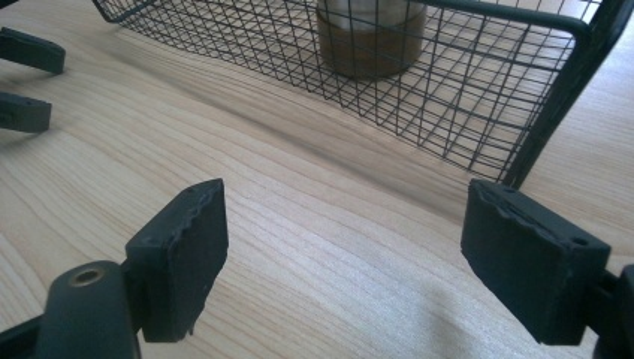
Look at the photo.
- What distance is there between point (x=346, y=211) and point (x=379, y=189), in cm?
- 2.0 centimetres
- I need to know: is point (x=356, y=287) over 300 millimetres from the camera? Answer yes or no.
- no
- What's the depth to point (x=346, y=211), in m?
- 0.153 metres
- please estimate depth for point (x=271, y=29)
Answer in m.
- 0.270 metres
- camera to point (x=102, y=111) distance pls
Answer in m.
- 0.234 metres
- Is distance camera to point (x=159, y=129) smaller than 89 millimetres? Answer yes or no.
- no
